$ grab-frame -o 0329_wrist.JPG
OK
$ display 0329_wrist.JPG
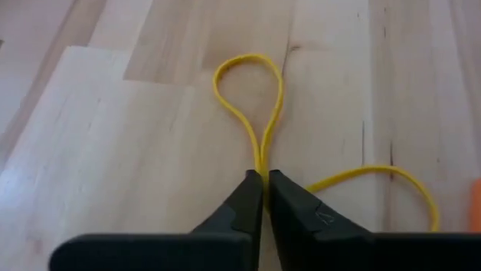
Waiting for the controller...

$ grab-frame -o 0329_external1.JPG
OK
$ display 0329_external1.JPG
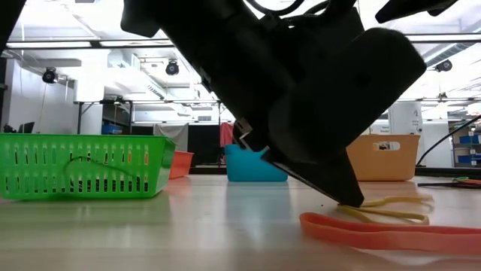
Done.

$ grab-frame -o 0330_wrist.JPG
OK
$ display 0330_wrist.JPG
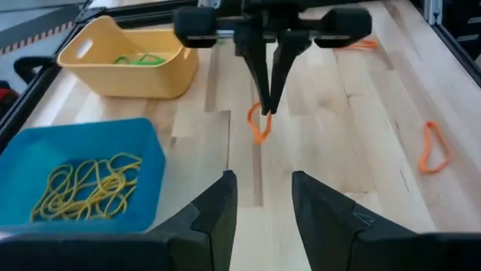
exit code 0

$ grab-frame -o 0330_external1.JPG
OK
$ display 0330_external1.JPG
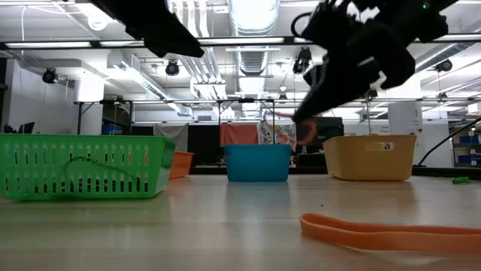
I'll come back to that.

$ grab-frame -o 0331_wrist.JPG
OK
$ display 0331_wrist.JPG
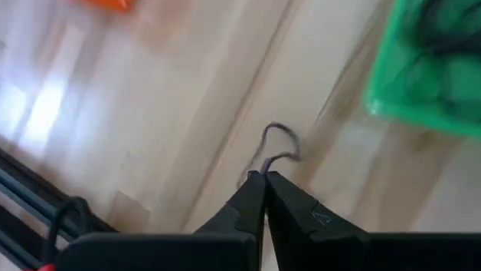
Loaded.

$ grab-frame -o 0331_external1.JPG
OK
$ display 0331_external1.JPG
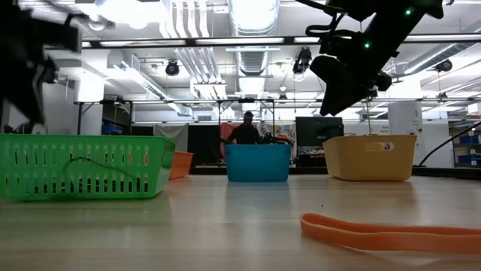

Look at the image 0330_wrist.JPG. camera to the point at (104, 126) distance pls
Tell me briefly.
31.4 centimetres or so.

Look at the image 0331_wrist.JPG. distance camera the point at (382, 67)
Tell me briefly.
The camera is 11.9 centimetres from the point at (382, 67).

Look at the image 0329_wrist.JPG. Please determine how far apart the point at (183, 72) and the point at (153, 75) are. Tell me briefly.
approx 1.6 centimetres

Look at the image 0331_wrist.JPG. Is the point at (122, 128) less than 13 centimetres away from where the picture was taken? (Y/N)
N

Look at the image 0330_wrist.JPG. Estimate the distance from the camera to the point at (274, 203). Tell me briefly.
Around 29.0 centimetres.

